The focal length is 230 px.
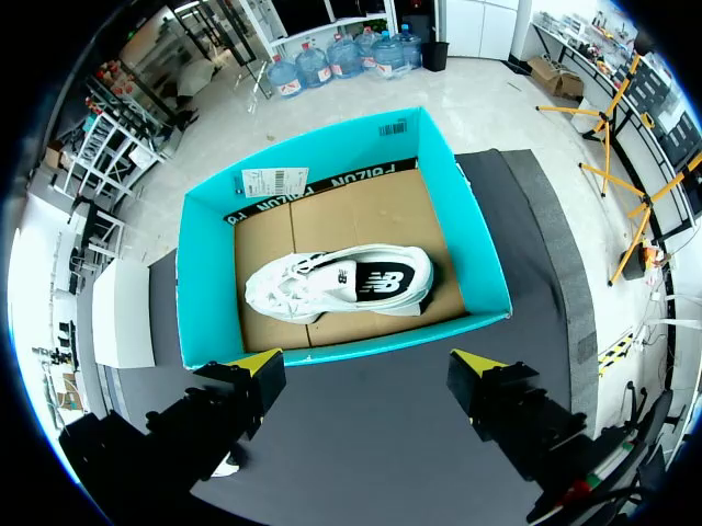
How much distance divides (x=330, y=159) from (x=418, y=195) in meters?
0.160

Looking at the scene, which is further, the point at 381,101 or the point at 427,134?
the point at 381,101

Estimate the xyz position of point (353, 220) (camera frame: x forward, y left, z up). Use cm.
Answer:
(38.9, 2.3, 8.4)

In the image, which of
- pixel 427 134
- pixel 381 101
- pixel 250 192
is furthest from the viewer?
pixel 381 101

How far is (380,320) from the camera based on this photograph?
34.7cm

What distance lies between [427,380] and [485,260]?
21.0cm

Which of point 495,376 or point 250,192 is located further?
point 250,192

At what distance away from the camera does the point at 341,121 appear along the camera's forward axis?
1464 mm

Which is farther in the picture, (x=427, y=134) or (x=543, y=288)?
(x=543, y=288)

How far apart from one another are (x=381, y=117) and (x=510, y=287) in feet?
1.073

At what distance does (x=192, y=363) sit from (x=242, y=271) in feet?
0.692

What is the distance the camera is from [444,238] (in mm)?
354

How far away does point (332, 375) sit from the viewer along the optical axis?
34.3 centimetres

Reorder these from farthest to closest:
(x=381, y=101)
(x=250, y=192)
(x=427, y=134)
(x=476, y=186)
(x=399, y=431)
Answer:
(x=381, y=101), (x=476, y=186), (x=250, y=192), (x=399, y=431), (x=427, y=134)

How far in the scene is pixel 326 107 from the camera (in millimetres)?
1532

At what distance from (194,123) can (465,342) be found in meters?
3.759

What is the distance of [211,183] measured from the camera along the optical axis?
29.2 cm

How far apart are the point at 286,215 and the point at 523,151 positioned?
20.87 inches

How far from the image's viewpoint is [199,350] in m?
0.258

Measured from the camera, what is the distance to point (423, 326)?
1.090 ft

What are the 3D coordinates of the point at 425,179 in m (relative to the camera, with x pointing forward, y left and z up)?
(0.369, -0.100, 0.157)

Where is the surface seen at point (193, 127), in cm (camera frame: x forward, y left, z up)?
(199.8, 236.1, 193.2)

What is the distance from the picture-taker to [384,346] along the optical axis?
0.197m
